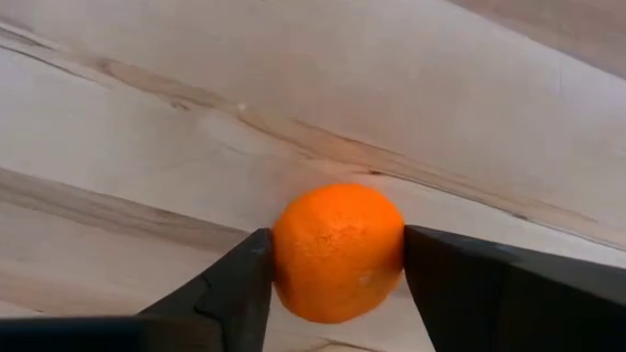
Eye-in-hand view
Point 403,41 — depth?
4 inches.

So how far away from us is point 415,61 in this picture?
4 inches.

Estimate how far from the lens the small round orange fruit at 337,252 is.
4 inches.

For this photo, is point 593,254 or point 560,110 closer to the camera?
Point 560,110.

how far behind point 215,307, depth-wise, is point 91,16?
1 inch.

